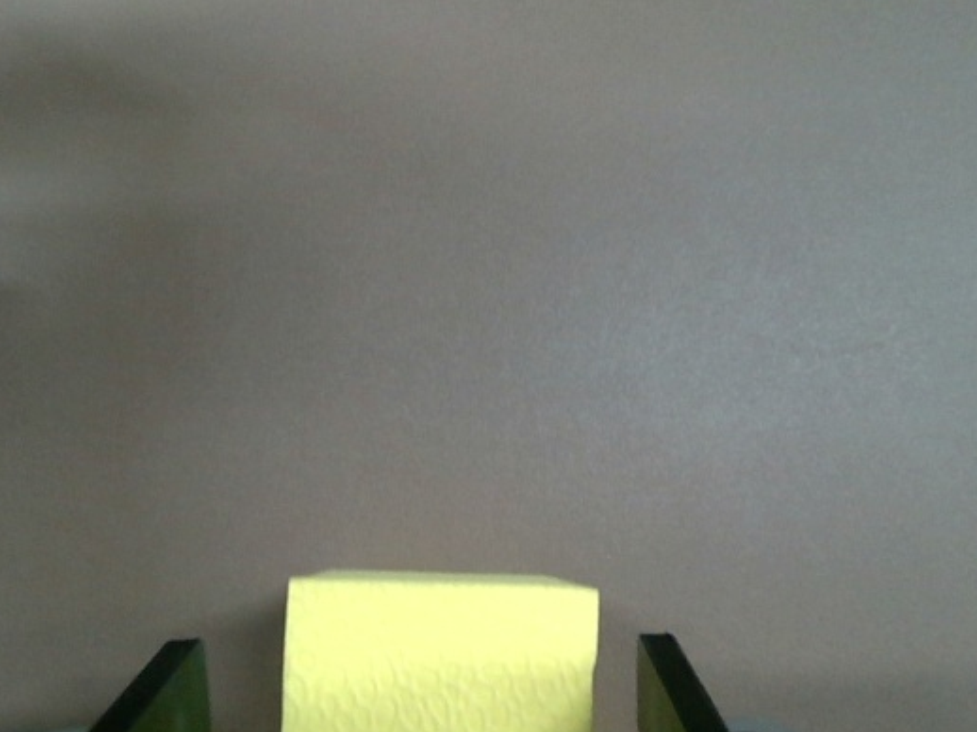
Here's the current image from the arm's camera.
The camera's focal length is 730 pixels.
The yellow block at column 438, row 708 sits 2.8 centimeters from the gripper's fingertips.
